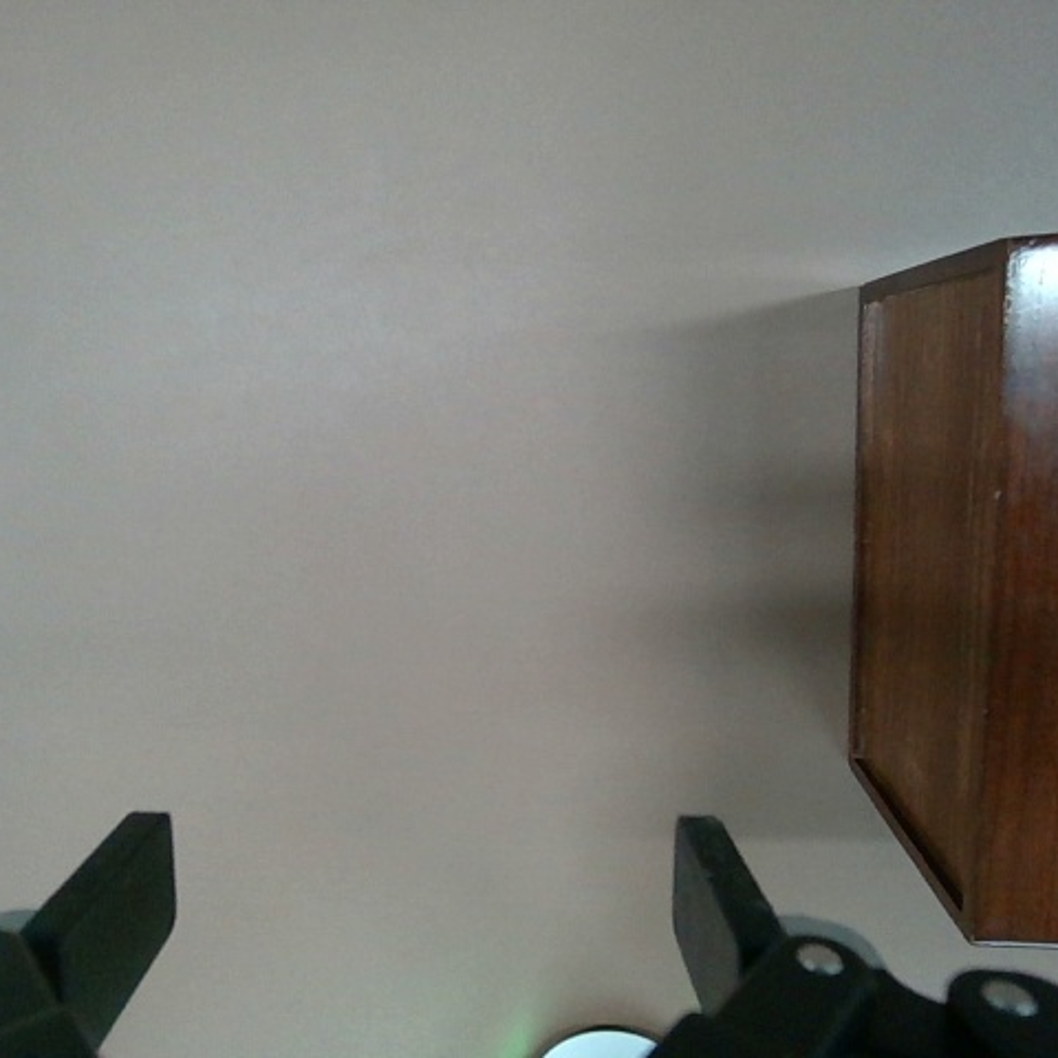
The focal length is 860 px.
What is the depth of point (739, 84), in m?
0.56
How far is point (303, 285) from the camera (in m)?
0.62
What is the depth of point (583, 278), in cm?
59.5
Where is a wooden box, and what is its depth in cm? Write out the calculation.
Pixel: (1015, 408)
Edges: (1012, 239), (1012, 940)
Size in the image = 940 − 239 = 701 px
Physical size ≈ 33.7 cm
Depth = focal length × physical size / size in the image = 860 × 33.7 / 701 = 41.3 cm
